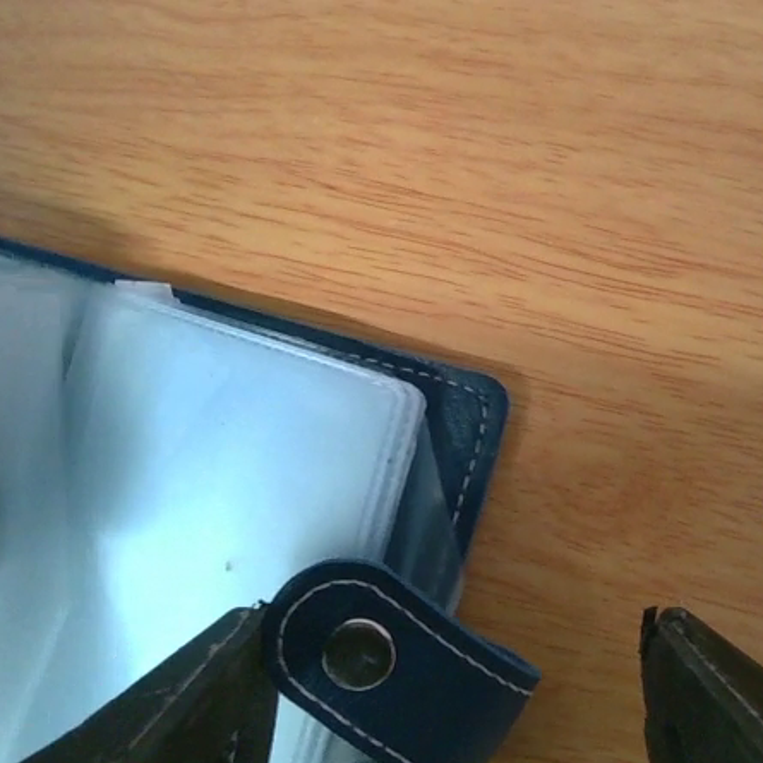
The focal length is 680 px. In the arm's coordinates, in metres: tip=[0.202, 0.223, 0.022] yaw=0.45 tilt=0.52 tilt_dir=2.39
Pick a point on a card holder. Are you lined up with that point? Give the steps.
Card holder: pixel (453, 407)
Spot straight below the gripper: (459, 645)
Error right in the image ≈ -0.004 m
Error up in the image ≈ 0.034 m
Image right, in the arm's axes = (cos(yaw), sin(yaw)) = (cos(0.45), sin(0.45)) = (0.900, 0.435)
Image up, in the arm's axes = (-sin(yaw), cos(yaw)) = (-0.435, 0.900)
Move = error right * image right + error up * image up = -0.004 * (0.900, 0.435) + 0.034 * (-0.435, 0.900) = (-0.018, 0.029) m
New position = tip + move = (0.202, 0.223) + (-0.018, 0.029) = (0.184, 0.252) m
Length of the move = sqrt((-0.018)^2 + 0.029^2) = 0.034 m
Lined up (within 0.02 m)? 0.034 >= 0.02, so no
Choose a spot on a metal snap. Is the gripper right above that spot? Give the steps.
Metal snap: pixel (359, 652)
Spot straight below the gripper: (459, 645)
Error right in the image ≈ -0.009 m
Error up in the image ≈ 0.004 m
Image right, in the arm's axes = (cos(yaw), sin(yaw)) = (cos(0.45), sin(0.45)) = (0.900, 0.435)
Image up, in the arm's axes = (-sin(yaw), cos(yaw)) = (-0.435, 0.900)
Move = error right * image right + error up * image up = -0.009 * (0.900, 0.435) + 0.004 * (-0.435, 0.900) = (-0.010, 0.000) m
New position = tip + move = (0.202, 0.223) + (-0.010, 0.000) = (0.192, 0.223) m
Length of the move = sqrt((-0.010)^2 + 0.000^2) = 0.010 m
Lined up (within 0.02 m)? 0.010 < 0.02, so yes
